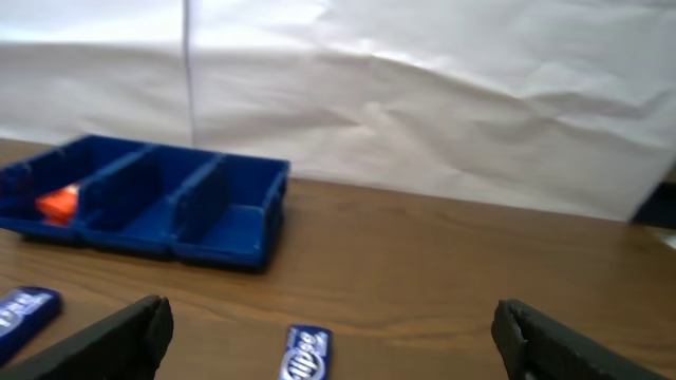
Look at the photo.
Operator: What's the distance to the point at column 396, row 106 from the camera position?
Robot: 0.574 metres
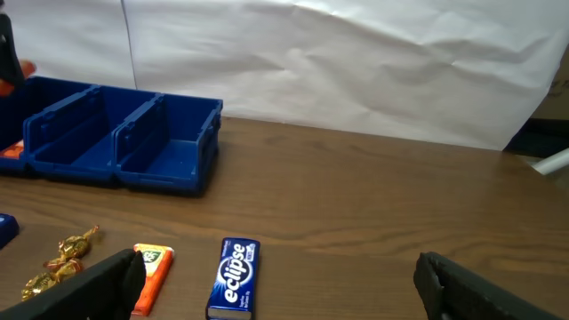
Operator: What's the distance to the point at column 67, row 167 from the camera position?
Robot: 0.352 metres
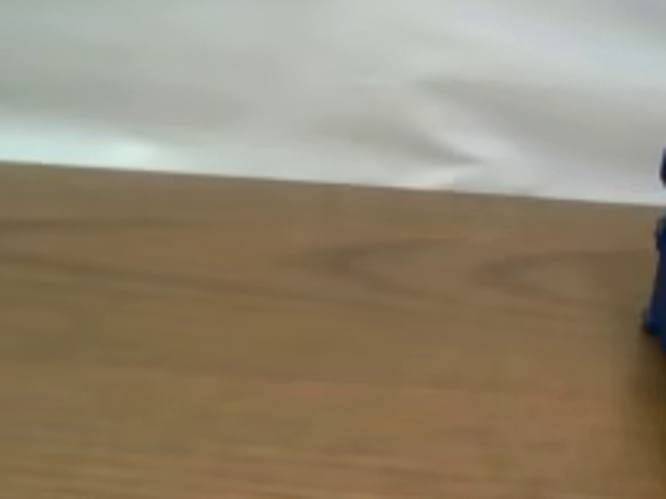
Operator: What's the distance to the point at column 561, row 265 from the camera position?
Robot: 0.547 metres
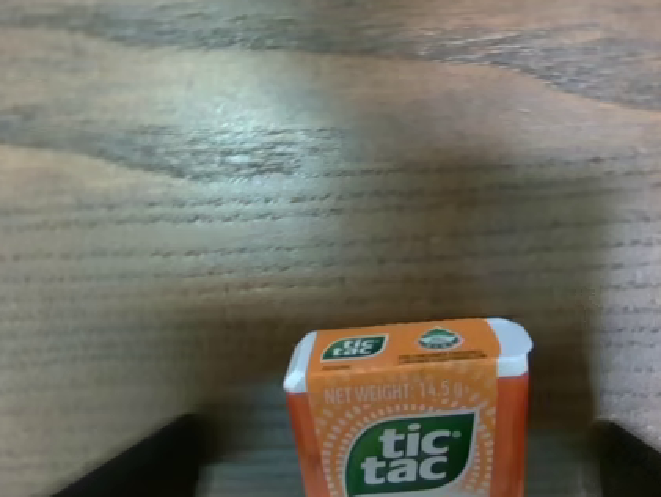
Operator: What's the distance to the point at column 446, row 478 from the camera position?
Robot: 0.078 metres
